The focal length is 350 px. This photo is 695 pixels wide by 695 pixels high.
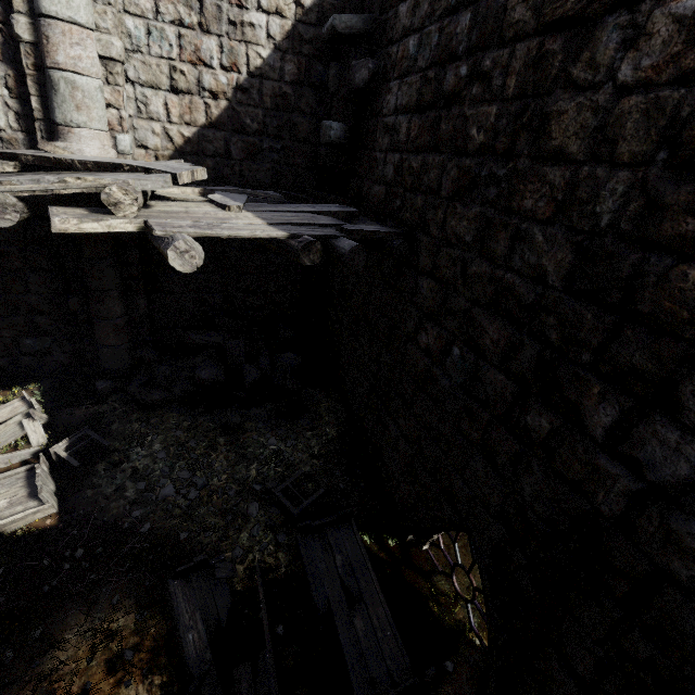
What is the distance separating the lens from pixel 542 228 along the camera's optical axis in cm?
306

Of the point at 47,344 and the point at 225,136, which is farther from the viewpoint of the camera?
the point at 47,344

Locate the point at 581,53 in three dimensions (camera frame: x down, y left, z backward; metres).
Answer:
(-2.29, -1.83, -2.71)

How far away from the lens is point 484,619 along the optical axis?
4.36 m

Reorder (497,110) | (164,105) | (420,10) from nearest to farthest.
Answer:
(497,110)
(420,10)
(164,105)

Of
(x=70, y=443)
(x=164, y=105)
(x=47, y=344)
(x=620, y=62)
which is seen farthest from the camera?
(x=47, y=344)

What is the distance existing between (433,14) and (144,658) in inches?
338

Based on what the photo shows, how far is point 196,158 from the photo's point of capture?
22.4ft

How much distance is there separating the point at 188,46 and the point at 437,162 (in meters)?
5.16

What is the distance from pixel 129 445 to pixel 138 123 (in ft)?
19.3

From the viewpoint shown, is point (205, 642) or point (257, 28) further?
point (257, 28)

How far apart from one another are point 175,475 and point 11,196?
15.3 feet

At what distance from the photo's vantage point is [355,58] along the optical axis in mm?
6016

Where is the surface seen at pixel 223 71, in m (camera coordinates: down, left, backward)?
(-5.06, 2.28, -6.36)

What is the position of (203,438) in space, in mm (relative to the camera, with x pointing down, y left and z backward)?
(1764, 2800, -6762)

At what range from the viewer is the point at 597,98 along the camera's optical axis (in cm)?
261

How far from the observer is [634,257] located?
2424 mm

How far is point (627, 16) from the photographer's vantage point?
242 centimetres

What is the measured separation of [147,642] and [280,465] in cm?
285

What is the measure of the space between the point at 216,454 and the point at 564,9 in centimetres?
730

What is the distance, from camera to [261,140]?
7.07 m

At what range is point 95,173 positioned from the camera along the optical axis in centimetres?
412

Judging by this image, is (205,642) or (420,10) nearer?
(205,642)
